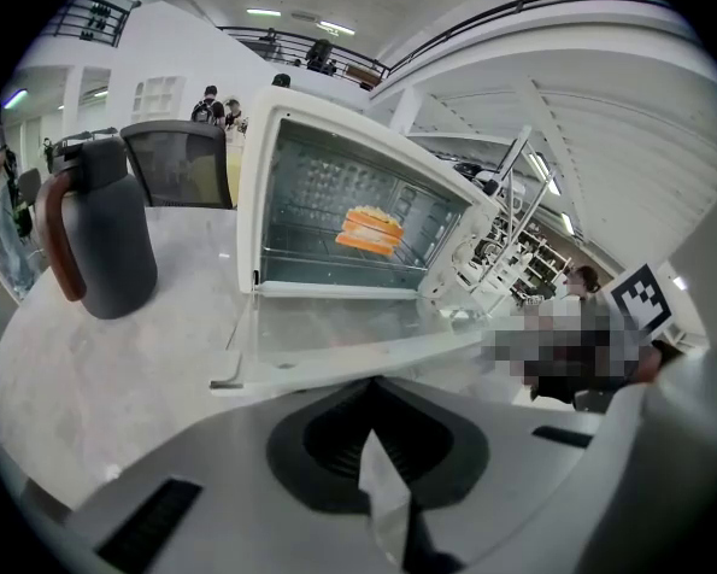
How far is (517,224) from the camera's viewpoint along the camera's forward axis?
1.249 metres

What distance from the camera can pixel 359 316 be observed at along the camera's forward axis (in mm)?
311

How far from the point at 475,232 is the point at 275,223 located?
1.145 ft

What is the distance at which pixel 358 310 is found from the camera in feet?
1.060

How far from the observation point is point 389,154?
0.184 metres

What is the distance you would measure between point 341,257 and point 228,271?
0.680 ft

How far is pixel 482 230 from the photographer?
29.8 cm

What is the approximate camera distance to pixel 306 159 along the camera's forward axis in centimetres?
19.6

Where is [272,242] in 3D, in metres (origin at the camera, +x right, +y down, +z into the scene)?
(-0.128, -0.066, 0.255)

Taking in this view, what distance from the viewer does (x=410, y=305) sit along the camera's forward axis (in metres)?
0.386

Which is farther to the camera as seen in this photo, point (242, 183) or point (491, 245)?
point (491, 245)

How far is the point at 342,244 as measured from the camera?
1.012 feet

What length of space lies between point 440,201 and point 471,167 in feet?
4.900

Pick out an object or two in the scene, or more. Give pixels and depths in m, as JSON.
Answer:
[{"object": "door", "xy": [344, 331], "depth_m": 0.274}]

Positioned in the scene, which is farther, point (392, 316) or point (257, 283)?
point (392, 316)

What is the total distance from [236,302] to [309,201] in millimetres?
184

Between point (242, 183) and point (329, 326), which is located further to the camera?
point (329, 326)

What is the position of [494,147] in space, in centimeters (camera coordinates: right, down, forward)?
(105.4, -110.6, 99.8)
